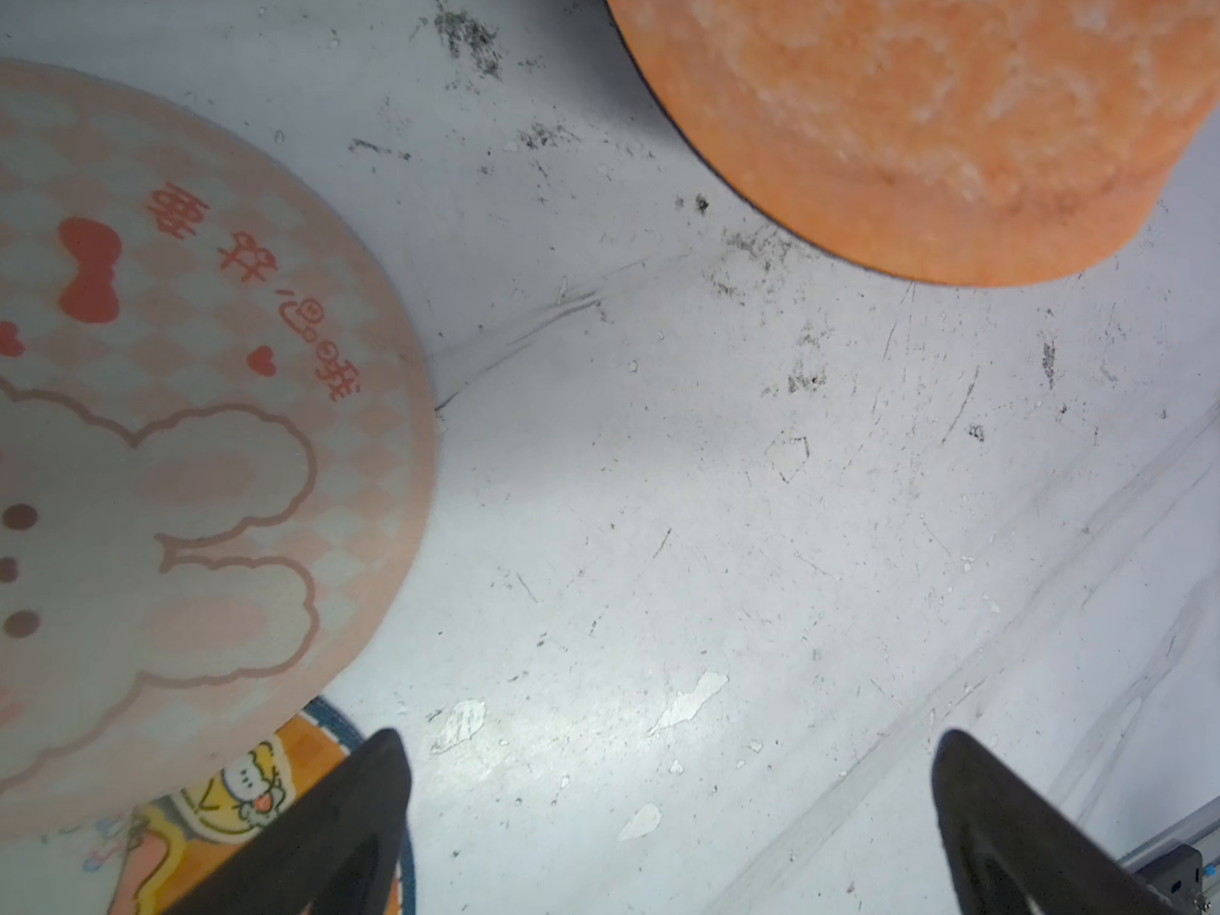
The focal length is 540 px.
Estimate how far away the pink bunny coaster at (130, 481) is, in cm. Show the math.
True size ≈ 17.6 cm
Edge pixels: (180, 109), (180, 788)
Size in pixels = 788 - 109 = 679 px
Distance from the camera = focal length × true size / size in pixels = 540 × 17.6 / 679 = 14.0 cm
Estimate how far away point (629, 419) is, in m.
0.21
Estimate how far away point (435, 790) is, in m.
0.18
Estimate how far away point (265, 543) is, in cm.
15.8
